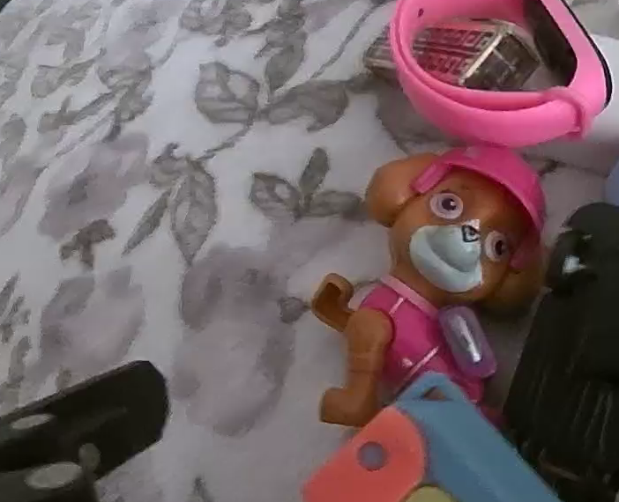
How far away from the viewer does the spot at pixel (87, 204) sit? I'd estimate 9.3 inches.
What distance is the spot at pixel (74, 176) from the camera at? It's 10.1 inches away.
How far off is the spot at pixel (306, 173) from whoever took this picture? About 7.3 inches from the camera.
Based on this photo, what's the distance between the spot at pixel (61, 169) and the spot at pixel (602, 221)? 10.1 inches
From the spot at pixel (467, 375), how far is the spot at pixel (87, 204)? About 7.6 inches, straight-line.
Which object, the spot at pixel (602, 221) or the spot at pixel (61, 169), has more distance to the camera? I think the spot at pixel (61, 169).
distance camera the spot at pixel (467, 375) Maybe 4.3 inches.
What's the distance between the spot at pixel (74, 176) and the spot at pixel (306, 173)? Around 5.4 inches.
